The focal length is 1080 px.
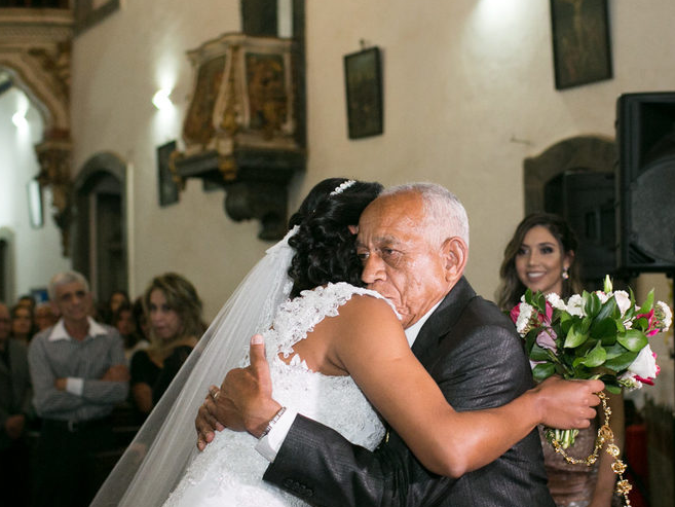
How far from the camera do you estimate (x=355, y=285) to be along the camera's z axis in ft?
7.47

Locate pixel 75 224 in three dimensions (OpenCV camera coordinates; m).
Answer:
(-4.06, -0.44, 17.19)

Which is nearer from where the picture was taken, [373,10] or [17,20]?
[373,10]

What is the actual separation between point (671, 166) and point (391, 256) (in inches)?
91.4

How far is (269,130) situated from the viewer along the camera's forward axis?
1072cm

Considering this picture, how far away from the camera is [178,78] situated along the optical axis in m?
13.7

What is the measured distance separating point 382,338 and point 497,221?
638 centimetres

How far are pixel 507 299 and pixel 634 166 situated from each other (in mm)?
724

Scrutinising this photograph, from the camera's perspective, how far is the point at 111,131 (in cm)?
1594

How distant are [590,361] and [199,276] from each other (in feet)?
35.7

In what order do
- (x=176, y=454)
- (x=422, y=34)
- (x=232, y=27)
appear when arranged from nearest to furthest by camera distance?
(x=176, y=454) < (x=422, y=34) < (x=232, y=27)

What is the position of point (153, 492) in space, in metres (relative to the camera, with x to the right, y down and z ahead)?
(-0.46, 0.59, 2.70)

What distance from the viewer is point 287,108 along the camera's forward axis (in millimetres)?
10851

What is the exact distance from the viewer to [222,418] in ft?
7.13

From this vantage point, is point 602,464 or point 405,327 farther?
point 602,464

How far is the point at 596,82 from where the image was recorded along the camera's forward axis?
7.21 metres

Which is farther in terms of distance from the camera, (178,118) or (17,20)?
(17,20)

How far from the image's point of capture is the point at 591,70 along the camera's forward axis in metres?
7.22

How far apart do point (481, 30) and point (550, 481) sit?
5215 millimetres

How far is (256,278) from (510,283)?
169cm

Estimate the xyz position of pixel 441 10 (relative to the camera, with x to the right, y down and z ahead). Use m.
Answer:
(0.85, -1.98, 8.91)

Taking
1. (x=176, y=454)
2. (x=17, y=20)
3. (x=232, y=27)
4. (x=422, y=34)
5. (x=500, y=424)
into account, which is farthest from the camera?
(x=17, y=20)

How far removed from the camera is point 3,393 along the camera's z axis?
7.31 metres
